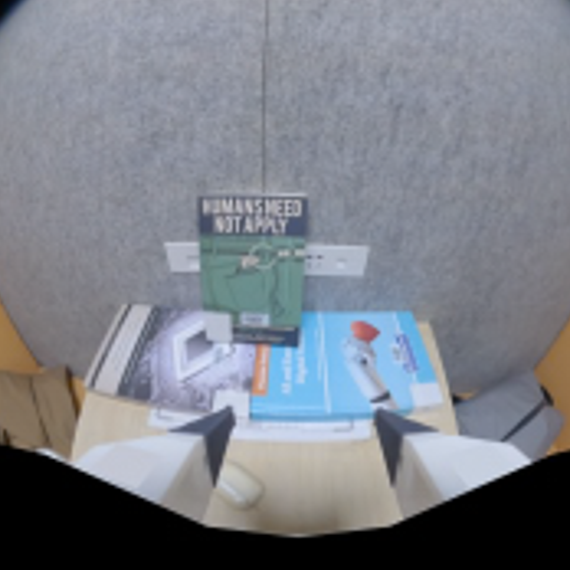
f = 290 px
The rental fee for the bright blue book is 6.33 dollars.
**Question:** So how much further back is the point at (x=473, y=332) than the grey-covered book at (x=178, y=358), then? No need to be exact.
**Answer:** 12 cm.

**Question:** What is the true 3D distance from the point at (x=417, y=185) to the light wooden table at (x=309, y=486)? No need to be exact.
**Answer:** 39 cm.

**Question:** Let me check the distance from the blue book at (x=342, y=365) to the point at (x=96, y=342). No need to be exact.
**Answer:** 54 cm.

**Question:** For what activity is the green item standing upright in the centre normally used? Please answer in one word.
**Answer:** Reading

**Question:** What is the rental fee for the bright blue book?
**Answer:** 6.33 dollars

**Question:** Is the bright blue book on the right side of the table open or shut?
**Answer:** It is shut.

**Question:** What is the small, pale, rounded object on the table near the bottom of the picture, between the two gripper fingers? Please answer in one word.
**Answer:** Mouse

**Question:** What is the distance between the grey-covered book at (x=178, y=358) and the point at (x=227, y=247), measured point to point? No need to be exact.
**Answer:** 17 cm.

